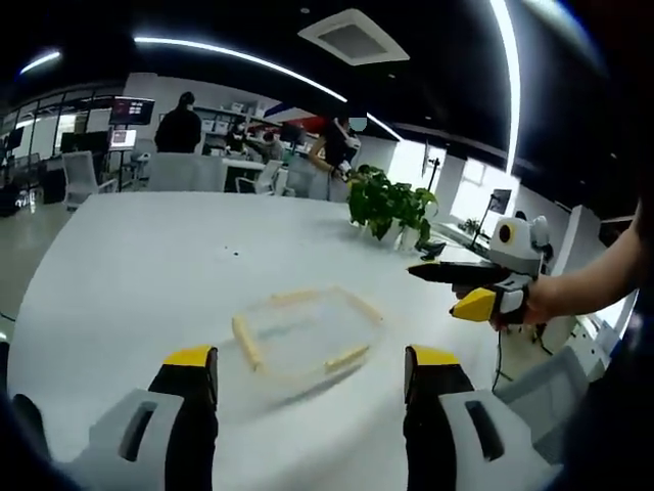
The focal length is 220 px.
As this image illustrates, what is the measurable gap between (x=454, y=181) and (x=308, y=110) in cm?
402.4

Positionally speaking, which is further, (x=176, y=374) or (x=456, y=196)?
(x=456, y=196)

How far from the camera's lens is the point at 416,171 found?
15.758ft

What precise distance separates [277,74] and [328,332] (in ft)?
16.861

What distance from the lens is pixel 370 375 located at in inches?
9.99

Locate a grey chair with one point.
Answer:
[557, 394]

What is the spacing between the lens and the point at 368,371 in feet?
0.854

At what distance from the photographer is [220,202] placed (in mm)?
796

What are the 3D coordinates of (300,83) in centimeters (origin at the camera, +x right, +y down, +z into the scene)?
(-44.1, -366.2, 380.3)

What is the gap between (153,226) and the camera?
17.91 inches

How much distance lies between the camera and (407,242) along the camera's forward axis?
800 millimetres

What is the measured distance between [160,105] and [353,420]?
223.36 inches

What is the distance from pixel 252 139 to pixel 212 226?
4.934 metres

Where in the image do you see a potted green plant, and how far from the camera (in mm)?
[385,205], 738 mm

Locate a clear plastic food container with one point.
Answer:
(298,329)

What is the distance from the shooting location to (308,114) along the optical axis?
15.589 ft

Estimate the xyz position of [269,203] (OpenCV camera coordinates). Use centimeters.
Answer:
(-23.5, -20.3, 95.6)

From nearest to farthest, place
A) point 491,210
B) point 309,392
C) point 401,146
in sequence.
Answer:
point 309,392, point 491,210, point 401,146

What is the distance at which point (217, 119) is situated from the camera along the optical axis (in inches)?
162.00

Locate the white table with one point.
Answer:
[132, 266]

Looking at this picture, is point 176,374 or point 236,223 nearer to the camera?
point 176,374
